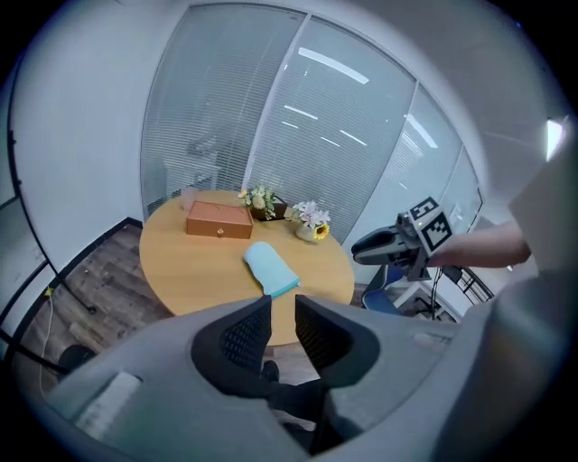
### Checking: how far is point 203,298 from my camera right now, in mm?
Looks like 291 millimeters.

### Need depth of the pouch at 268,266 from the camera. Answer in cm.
42.8 centimeters from the camera.

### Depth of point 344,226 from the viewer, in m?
I'd say 1.340 meters.

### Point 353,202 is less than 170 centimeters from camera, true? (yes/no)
Yes

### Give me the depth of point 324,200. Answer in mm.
Somewhere near 1190 millimeters.

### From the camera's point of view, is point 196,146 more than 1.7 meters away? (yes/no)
No

